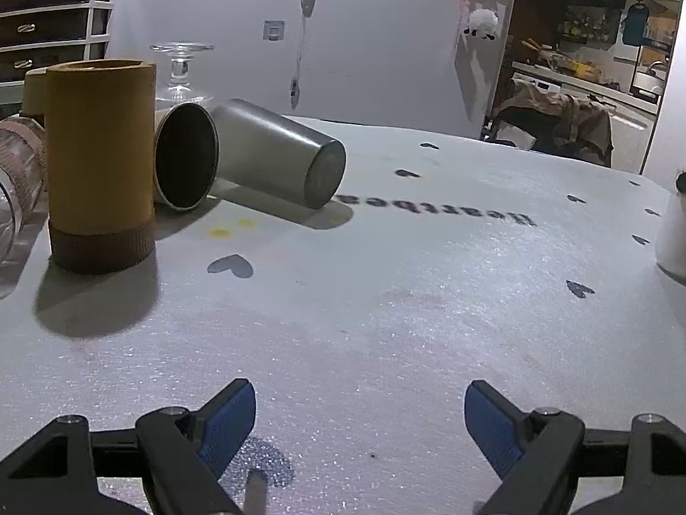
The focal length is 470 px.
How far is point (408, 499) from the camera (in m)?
0.16
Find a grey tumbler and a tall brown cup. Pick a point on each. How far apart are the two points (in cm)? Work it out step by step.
Grey tumbler: at (268, 153), depth: about 36.3 cm
Tall brown cup: at (100, 104), depth: about 21.2 cm
Gap in the image plane: about 6.6 cm
Depth gap = 36.3 - 21.2 = 15.1 cm
Total distance = sqrt(gap in the image plane^2 + depth gap^2) = sqrt(6.6^2 + 15.1^2) = 16.5 cm
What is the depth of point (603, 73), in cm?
274.0
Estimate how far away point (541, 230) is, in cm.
43.9
